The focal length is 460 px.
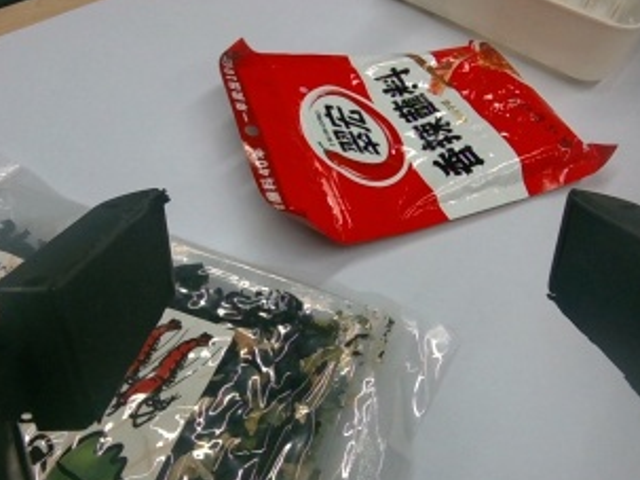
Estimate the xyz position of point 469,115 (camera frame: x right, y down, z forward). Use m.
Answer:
(0.098, -0.082, 0.296)

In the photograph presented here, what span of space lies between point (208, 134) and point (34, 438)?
0.19 m

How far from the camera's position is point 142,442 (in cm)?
15.7

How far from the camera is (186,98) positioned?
308 millimetres

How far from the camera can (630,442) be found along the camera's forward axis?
0.632ft

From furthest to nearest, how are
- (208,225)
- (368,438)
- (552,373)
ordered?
(208,225), (552,373), (368,438)

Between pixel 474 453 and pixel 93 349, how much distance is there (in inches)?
6.60

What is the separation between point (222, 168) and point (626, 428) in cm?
24.2

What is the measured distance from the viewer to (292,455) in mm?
165

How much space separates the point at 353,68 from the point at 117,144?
0.546ft

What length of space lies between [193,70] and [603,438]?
1.062ft

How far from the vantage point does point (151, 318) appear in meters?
0.09

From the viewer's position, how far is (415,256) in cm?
24.3

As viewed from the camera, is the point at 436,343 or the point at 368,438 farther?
the point at 436,343

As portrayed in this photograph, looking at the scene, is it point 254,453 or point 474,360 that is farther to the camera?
point 474,360

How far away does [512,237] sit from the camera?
10.03 inches

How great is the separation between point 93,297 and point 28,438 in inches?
4.81

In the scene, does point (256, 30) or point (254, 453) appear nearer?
point (254, 453)

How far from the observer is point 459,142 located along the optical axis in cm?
28.2

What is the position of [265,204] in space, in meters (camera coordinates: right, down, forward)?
(-0.031, -0.020, 0.258)

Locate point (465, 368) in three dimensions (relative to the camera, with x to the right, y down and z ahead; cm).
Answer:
(6.7, 5.9, 20.8)

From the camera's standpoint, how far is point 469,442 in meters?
0.19

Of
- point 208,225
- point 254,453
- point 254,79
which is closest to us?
point 254,453
